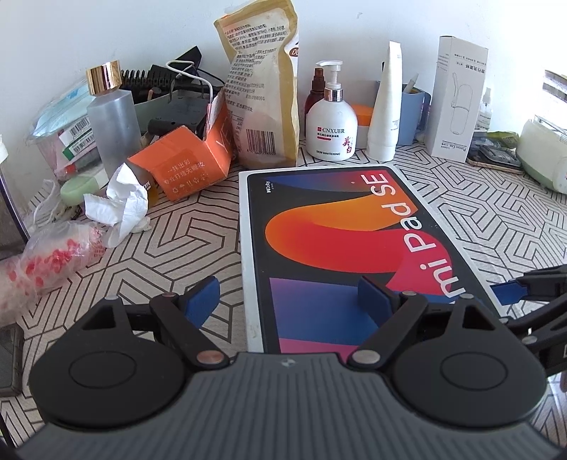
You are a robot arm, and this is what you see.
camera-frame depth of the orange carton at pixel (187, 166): 28 centimeters.
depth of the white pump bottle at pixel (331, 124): 34 centimeters.
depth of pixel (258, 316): 15 centimeters.
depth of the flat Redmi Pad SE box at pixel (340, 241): 19 centimeters.
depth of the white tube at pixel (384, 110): 33 centimeters.
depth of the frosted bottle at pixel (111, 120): 22 centimeters.
